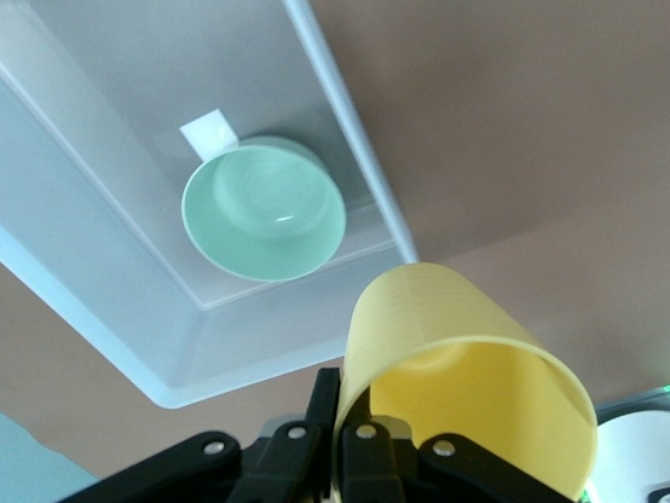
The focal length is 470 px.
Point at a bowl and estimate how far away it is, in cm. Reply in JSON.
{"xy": [263, 210], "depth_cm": 40.2}
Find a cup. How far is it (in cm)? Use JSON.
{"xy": [467, 369], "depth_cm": 20.1}
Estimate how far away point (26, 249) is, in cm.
31.1
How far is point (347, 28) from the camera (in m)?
0.322
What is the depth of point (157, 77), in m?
0.335
